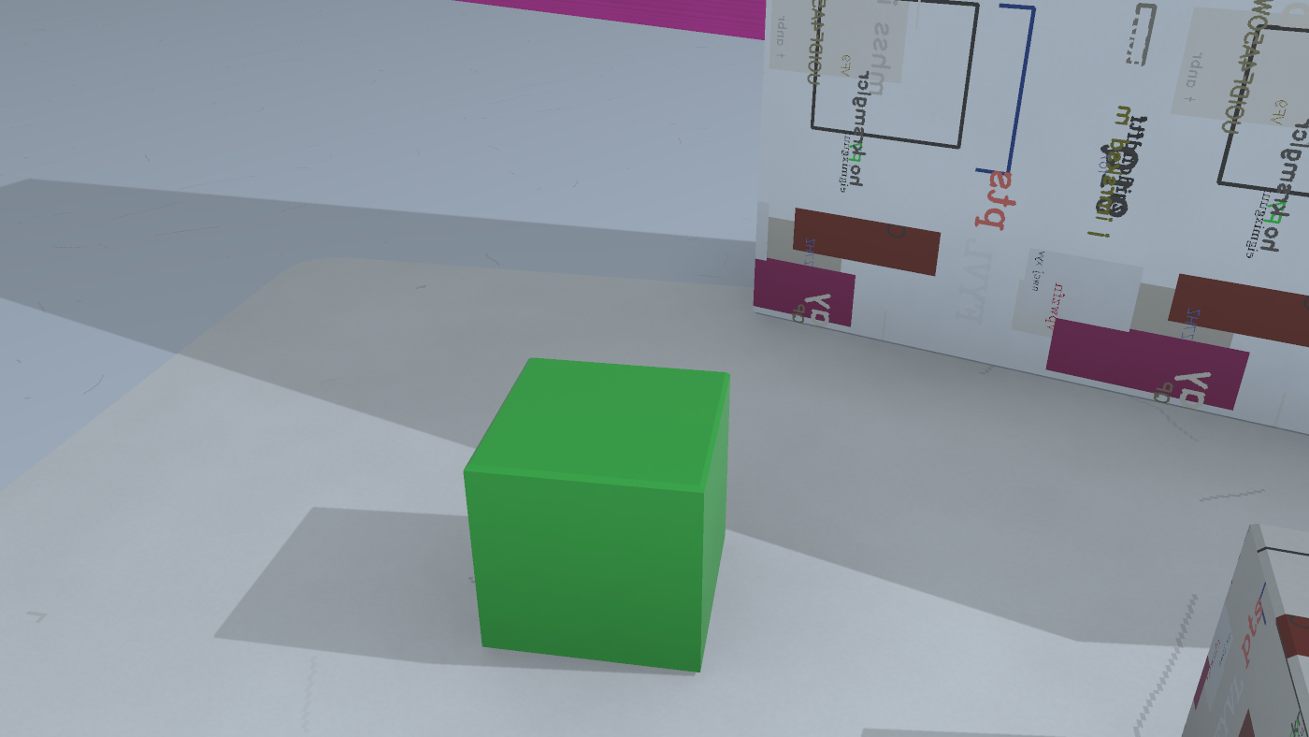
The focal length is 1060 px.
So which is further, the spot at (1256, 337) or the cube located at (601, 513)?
The spot at (1256, 337)

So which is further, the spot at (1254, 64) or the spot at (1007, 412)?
The spot at (1007, 412)

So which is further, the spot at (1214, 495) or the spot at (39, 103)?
The spot at (39, 103)

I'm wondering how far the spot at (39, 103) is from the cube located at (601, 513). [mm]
453 mm

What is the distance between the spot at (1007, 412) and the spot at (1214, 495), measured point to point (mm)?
45 mm

